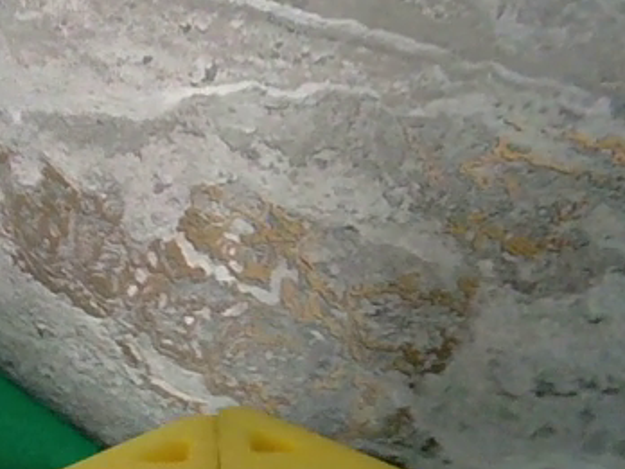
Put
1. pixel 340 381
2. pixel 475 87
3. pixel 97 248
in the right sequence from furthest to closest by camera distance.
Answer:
pixel 97 248, pixel 340 381, pixel 475 87

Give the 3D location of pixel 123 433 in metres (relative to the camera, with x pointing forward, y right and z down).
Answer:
(0.142, -0.039, 0.041)

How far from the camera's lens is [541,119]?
0.288 ft

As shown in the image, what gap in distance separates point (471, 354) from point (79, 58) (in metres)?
0.083

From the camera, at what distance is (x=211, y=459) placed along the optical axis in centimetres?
7.7

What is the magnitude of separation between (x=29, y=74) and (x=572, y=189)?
0.099m

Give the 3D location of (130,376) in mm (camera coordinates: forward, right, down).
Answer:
(136, -36, 28)

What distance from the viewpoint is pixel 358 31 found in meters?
0.096

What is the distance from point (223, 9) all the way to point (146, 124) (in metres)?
0.025

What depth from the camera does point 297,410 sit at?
118 millimetres

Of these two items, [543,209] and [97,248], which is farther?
[97,248]

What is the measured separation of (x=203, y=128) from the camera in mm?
112

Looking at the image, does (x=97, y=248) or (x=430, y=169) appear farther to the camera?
(x=97, y=248)

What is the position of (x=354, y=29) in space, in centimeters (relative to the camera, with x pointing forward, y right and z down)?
(9.6, 0.6, -2.8)

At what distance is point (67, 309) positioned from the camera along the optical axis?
14.1 cm

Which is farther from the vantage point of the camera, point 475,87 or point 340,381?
point 340,381

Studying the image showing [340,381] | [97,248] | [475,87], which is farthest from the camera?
[97,248]

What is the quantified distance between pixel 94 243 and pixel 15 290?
3.1cm

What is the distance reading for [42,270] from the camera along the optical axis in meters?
0.142

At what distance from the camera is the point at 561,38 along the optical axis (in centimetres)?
8.4

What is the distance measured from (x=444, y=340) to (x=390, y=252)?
0.014 m

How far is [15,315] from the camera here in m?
0.151

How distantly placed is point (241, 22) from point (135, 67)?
23 millimetres
